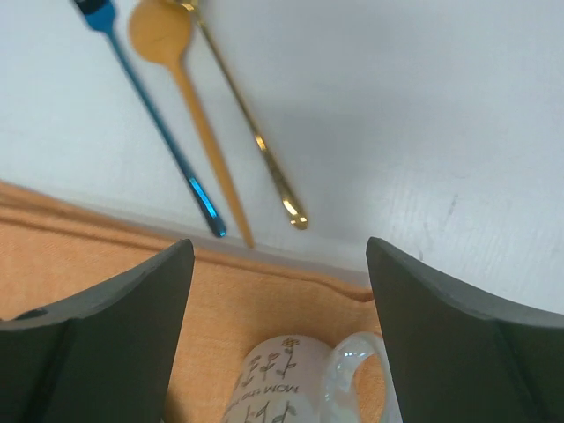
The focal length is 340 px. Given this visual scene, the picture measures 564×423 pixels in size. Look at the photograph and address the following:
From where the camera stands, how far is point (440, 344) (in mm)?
82

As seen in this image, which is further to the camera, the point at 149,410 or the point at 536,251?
the point at 536,251

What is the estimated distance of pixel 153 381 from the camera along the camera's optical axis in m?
0.105

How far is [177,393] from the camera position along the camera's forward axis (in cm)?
27.4

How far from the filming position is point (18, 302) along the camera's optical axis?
0.278m

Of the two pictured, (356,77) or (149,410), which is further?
(356,77)

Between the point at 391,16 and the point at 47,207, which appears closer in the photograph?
the point at 391,16

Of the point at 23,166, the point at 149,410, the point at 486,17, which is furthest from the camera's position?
the point at 23,166

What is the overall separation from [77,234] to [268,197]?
146 millimetres

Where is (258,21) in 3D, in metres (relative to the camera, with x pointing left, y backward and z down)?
(0.015, -0.210, -0.120)

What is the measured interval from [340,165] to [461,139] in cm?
7.3

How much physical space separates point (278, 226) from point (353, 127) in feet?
0.263

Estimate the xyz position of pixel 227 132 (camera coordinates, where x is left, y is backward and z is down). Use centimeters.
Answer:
(3.7, -22.6, -5.5)

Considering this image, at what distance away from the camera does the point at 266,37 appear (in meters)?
0.211

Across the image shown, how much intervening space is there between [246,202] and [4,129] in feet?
0.609

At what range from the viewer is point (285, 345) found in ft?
0.732

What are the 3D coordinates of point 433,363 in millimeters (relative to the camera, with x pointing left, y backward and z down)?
(-38, -86, 37)

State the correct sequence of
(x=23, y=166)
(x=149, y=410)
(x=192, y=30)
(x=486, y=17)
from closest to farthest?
(x=149, y=410) < (x=486, y=17) < (x=192, y=30) < (x=23, y=166)

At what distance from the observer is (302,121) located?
21.7 cm

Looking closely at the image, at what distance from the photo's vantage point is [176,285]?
123 mm

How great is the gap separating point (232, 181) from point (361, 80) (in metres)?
0.103

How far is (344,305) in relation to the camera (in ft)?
0.694

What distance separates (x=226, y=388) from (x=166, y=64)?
237 mm
